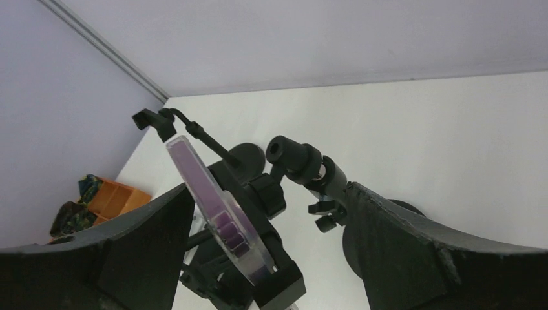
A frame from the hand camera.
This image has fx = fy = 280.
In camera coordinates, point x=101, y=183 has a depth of 0.76m.
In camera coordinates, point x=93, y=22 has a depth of 0.74m.
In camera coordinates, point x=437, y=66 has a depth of 0.45m.
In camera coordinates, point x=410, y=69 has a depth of 0.47m.
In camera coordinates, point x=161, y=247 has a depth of 0.11m.
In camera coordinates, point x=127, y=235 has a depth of 0.08m.
